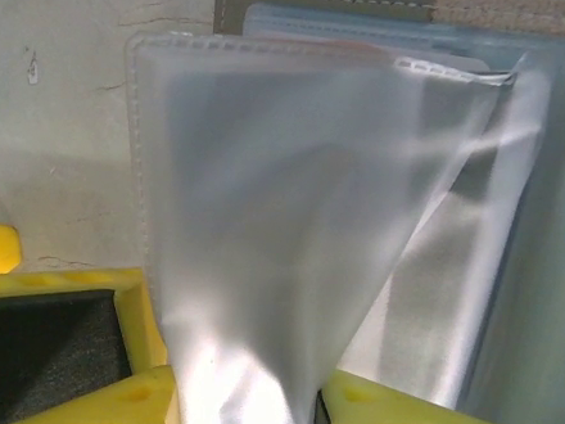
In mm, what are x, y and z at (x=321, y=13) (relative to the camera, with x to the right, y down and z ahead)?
(9, -45, 115)

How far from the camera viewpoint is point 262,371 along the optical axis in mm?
91

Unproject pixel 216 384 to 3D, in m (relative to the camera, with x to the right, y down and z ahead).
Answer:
(-0.012, 0.032, 0.093)

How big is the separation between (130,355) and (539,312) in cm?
8.2

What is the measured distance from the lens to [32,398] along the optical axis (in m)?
0.09

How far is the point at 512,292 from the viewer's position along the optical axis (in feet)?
0.34

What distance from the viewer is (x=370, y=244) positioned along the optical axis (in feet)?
0.28

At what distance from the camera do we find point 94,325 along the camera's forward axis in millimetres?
94

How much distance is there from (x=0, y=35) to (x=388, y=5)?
140mm

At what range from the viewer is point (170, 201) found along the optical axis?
0.269ft

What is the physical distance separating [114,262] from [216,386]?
0.09 meters

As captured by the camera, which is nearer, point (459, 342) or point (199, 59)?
point (199, 59)

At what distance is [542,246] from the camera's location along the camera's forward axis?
0.324ft

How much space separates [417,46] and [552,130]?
28mm

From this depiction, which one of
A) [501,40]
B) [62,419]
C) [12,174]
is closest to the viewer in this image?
[62,419]

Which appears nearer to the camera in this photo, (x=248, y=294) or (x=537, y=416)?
(x=248, y=294)

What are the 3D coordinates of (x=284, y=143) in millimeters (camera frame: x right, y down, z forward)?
(0, -11, 79)

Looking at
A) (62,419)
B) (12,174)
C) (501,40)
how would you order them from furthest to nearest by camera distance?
(12,174)
(501,40)
(62,419)

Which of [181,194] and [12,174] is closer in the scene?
[181,194]

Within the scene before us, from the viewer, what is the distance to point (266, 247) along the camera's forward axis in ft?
0.27

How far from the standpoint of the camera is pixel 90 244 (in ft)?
0.58

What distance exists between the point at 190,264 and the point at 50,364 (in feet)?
0.10

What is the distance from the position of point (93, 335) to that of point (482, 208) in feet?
0.26
